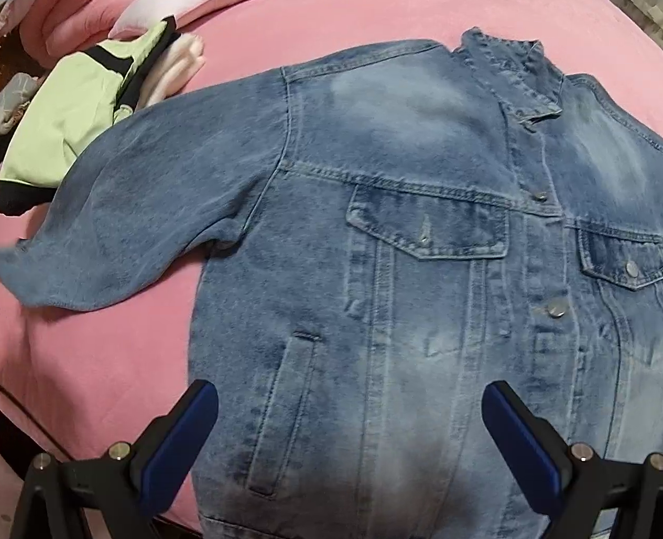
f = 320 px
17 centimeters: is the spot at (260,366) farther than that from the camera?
Yes
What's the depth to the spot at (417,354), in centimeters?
20.1 centimeters
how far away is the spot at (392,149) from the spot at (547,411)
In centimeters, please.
24.3 centimeters
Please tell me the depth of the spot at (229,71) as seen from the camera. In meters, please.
0.387 meters
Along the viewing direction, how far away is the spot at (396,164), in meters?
0.258 meters
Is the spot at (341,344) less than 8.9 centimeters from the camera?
No
